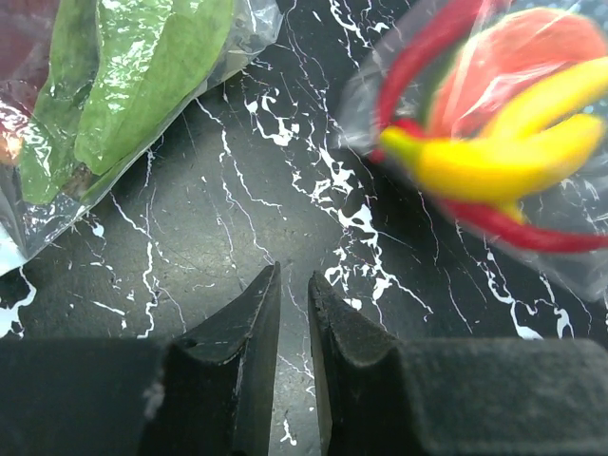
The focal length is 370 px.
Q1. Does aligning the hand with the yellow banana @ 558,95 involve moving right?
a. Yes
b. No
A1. a.

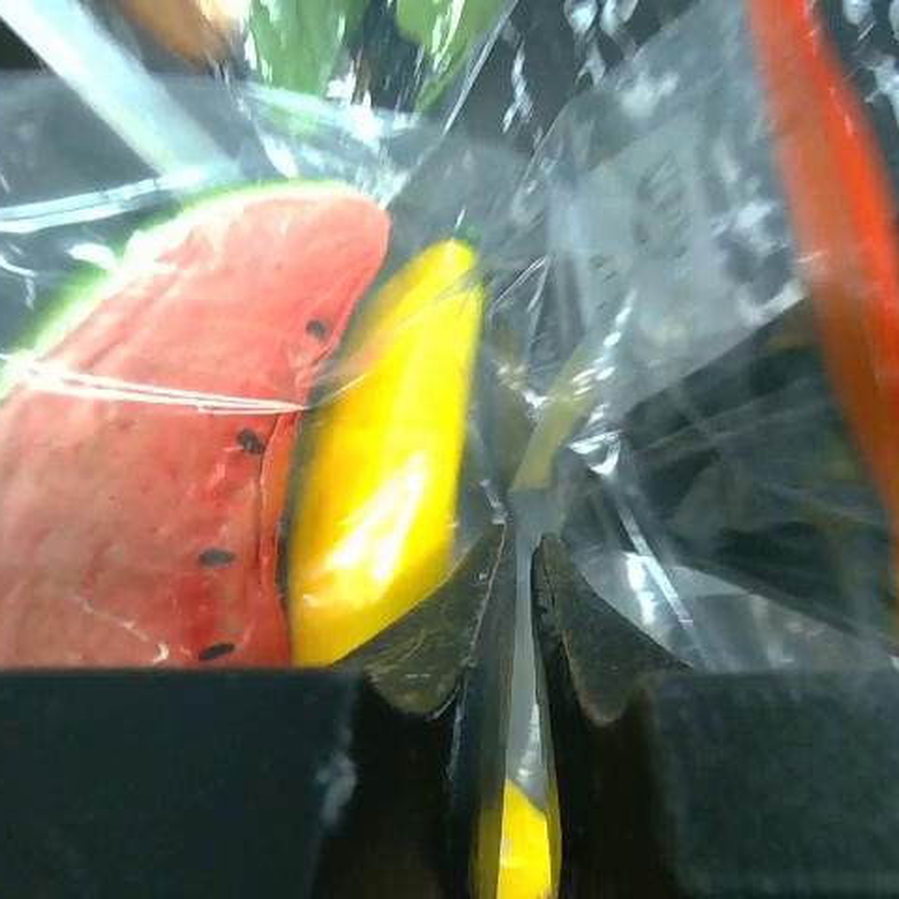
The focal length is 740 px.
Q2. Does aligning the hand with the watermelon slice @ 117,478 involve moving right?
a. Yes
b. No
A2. b.

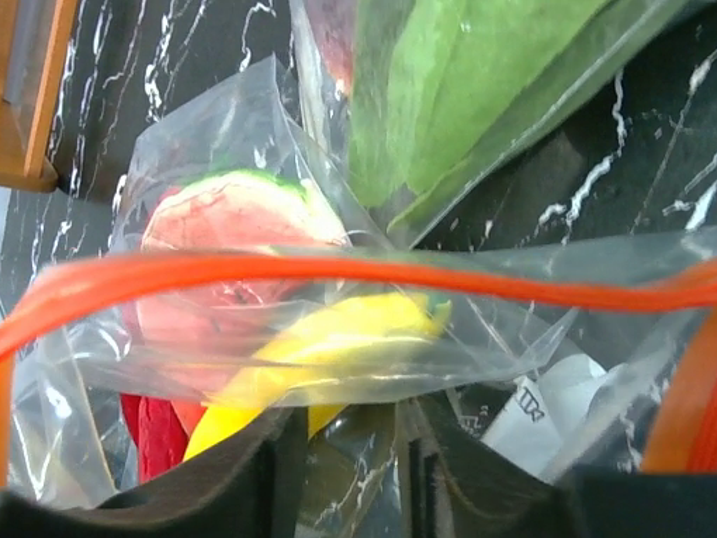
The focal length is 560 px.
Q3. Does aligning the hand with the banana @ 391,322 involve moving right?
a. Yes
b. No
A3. a.

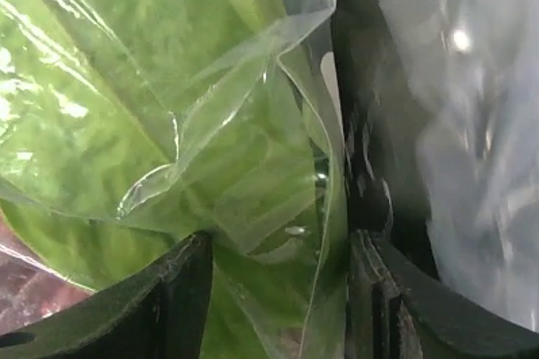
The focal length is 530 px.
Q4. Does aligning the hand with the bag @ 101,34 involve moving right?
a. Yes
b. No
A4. b.

